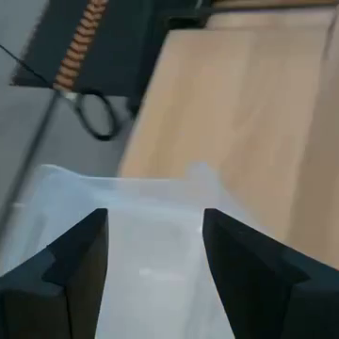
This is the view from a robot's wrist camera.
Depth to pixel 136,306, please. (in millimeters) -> About 316mm.
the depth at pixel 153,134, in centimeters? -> The camera is 39.4cm from pixel 153,134.
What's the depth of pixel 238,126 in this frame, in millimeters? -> Looks like 368mm.
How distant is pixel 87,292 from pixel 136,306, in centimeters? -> 26.6cm
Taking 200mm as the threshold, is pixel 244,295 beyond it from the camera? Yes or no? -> no
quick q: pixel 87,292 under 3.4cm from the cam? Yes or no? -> no
